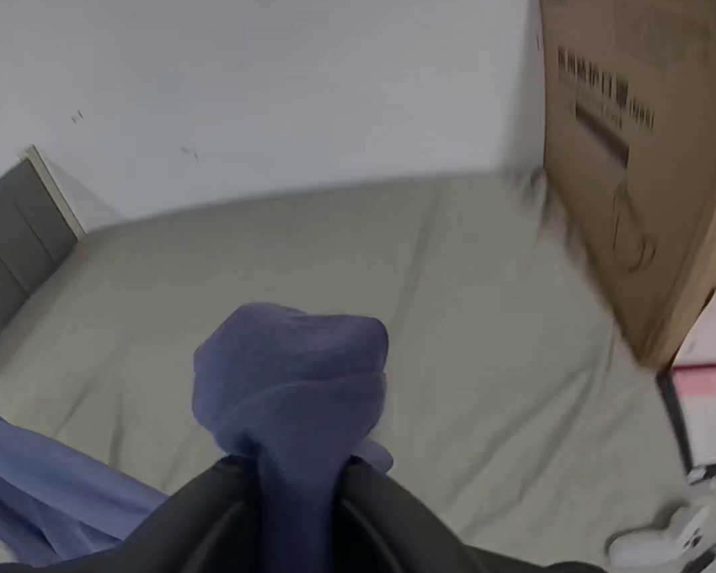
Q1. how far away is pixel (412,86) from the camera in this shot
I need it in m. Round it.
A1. 0.78 m

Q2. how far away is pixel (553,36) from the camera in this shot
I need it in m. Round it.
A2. 0.56 m

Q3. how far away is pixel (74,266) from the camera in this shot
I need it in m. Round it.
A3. 0.83 m

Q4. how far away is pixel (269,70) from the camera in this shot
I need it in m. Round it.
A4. 0.76 m

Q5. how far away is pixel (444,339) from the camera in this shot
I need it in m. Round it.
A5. 0.51 m

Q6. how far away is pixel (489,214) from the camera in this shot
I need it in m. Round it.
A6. 0.70 m

